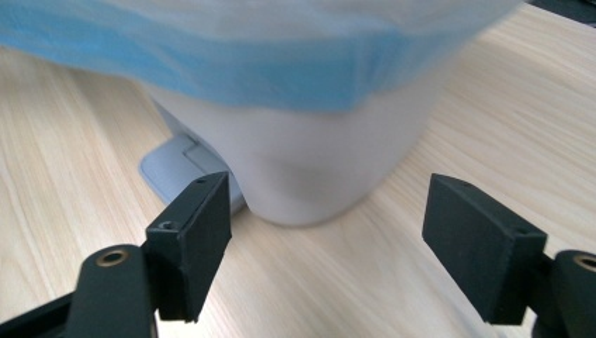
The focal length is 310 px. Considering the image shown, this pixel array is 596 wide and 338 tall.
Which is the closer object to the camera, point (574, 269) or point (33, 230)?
point (574, 269)

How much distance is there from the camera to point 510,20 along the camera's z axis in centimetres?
33.0

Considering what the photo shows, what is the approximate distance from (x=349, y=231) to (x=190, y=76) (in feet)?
0.45

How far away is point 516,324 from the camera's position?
2.89 inches

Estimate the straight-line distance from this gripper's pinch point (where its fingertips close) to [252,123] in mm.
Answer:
35

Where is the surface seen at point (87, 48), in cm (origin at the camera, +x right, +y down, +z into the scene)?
(-6.1, -3.5, 8.8)

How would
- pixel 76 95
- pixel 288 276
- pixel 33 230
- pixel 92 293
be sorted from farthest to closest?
pixel 76 95 > pixel 33 230 > pixel 288 276 > pixel 92 293

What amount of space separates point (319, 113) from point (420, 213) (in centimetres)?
12.2

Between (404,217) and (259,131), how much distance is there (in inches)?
4.78

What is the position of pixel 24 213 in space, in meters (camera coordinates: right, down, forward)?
(-0.183, 0.030, 0.203)

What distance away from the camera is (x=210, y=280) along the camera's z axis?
0.08 m

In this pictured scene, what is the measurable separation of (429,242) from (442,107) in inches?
7.06

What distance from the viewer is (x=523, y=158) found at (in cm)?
21.9

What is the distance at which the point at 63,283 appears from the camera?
0.573 feet

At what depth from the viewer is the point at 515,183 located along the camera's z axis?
0.677 feet

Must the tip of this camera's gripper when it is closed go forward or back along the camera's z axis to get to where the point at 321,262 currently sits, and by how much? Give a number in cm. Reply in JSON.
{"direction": "forward", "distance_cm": 6.6}

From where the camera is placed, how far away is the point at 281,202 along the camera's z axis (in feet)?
0.53

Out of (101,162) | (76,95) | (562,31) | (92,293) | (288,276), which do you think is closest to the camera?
(92,293)

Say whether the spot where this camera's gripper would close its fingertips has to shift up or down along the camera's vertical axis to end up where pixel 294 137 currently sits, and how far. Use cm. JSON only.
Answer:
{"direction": "up", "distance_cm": 1.9}

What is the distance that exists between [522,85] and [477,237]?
10.13 inches

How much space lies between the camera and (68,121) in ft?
0.83

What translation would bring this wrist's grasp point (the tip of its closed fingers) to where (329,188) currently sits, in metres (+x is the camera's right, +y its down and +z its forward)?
(0.008, 0.003, 0.047)

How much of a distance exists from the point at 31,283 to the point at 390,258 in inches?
8.21

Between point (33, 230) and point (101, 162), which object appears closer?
point (33, 230)

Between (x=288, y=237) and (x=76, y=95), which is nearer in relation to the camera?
(x=288, y=237)

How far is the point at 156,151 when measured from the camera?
0.630 ft

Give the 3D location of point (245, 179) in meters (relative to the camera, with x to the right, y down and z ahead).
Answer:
(-0.026, 0.005, 0.152)
